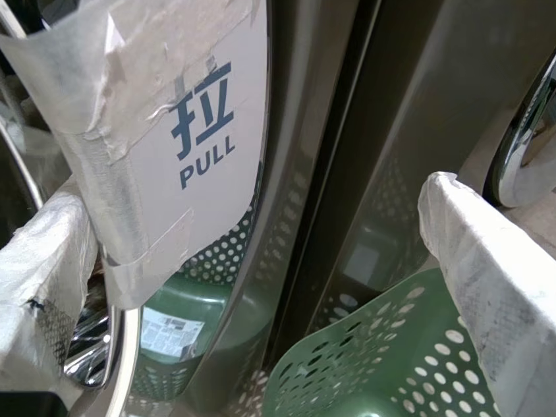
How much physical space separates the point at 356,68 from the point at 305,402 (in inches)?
16.28

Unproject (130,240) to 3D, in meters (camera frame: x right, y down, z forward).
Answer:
(-0.048, 0.010, 0.135)

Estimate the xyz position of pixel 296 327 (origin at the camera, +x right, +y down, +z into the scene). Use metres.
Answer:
(0.015, 0.110, 0.403)

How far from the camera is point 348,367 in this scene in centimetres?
52.0

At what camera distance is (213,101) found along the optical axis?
14.3cm

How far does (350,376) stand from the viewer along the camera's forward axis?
541 mm

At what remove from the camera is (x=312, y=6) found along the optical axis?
0.585 ft

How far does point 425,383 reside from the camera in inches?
18.96

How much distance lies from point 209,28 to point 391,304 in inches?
14.66

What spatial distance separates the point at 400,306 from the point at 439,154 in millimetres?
197

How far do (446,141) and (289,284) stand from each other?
0.528 feet

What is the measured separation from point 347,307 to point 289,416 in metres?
0.17

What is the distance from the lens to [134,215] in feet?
0.43

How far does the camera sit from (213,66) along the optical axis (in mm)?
136

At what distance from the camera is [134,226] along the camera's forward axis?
0.13 meters

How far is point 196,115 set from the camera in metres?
0.14

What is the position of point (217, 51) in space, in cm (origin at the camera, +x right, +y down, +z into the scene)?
(-1.9, -5.0, 13.5)
